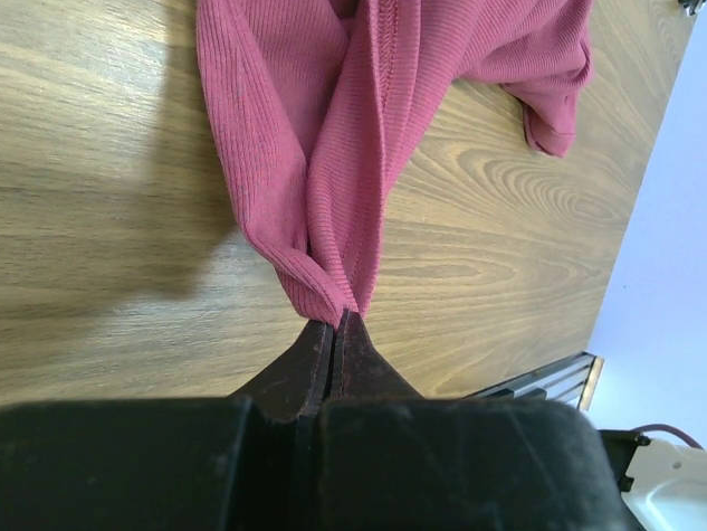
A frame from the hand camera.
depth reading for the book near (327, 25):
Not found
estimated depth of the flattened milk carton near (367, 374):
Not in the image
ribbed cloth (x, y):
(331, 143)
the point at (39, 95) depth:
12.0 cm
